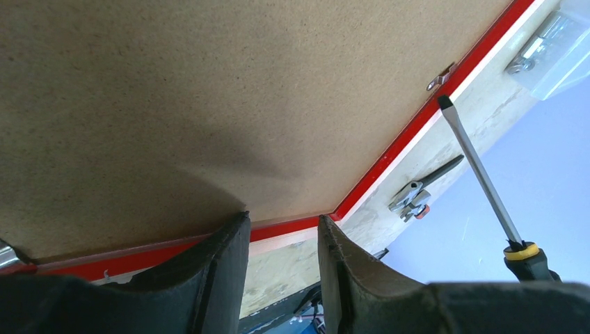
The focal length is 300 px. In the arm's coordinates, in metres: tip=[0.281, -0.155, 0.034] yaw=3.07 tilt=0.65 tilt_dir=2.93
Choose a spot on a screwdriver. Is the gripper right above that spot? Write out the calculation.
Screwdriver: at (525, 257)
Spot straight below the gripper: (268, 199)
Error right in the picture ≈ 0.098 m
Error up in the picture ≈ -0.023 m
Picture right, in the arm's axes = (cos(yaw), sin(yaw)) = (cos(3.07), sin(3.07)) = (-0.997, 0.072)
Picture up, in the arm's axes = (-sin(yaw), cos(yaw)) = (-0.072, -0.997)
Move = error right · picture right + error up · picture up = 0.098 · (-0.997, 0.072) + (-0.023) · (-0.072, -0.997) = (-0.096, 0.030) m
New position = tip + move = (0.281, -0.155) + (-0.096, 0.030) = (0.185, -0.125) m
Distance to move = √((-0.096)² + 0.030²) = 0.101 m
Lined up (within 0.02 m)? 0.101 ≥ 0.02, so no
